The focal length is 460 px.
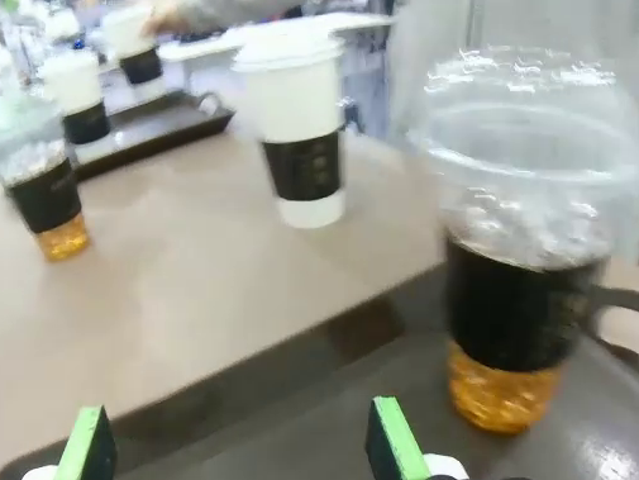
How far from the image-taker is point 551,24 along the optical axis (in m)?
0.383

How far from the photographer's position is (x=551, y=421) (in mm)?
217

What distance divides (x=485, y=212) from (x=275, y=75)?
0.235 meters

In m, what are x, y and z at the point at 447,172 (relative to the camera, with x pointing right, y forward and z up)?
(0.045, 0.158, 0.024)

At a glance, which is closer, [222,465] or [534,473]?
[534,473]

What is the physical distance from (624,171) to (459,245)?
6.9 centimetres

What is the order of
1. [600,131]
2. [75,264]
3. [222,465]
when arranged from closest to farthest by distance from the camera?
[600,131]
[222,465]
[75,264]

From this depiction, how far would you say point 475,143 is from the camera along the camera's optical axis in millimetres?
147

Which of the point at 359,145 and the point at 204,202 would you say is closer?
the point at 204,202

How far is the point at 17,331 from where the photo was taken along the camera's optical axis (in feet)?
1.084

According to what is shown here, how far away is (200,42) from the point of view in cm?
201.9

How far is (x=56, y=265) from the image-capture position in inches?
16.33

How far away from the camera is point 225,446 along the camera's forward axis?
0.228 m

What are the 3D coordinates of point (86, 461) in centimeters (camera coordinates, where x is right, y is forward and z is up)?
(-5.3, 8.7, -5.0)

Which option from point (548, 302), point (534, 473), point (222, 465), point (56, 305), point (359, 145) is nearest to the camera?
point (548, 302)

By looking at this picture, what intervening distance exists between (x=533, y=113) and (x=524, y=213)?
3.3 cm

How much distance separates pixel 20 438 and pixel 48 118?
0.910 feet

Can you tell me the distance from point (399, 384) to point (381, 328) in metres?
0.040

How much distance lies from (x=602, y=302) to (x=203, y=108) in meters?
0.747

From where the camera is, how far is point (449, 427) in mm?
225

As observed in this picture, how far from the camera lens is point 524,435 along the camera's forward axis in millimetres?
213

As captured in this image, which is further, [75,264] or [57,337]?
[75,264]

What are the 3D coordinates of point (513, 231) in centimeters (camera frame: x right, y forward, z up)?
(6.7, 15.0, 0.4)
